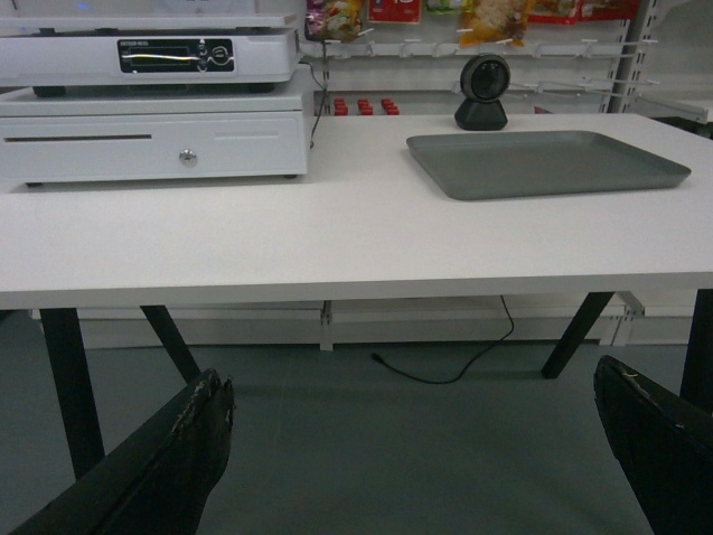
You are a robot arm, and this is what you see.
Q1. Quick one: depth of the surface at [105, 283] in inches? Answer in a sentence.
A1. Its depth is about 15.9 in.

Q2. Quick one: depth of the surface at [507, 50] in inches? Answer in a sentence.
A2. Its depth is about 53.1 in.

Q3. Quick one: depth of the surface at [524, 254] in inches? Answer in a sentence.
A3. Its depth is about 17.4 in.

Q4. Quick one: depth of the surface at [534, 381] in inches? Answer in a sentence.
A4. Its depth is about 52.0 in.

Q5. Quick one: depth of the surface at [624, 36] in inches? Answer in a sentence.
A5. Its depth is about 53.4 in.

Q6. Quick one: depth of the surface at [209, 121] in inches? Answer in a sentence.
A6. Its depth is about 22.4 in.

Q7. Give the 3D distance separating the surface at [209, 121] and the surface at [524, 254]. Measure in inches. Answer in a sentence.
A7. It comes to 16.0 in.

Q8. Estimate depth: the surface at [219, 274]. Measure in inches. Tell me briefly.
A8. 16.4 in, roughly.

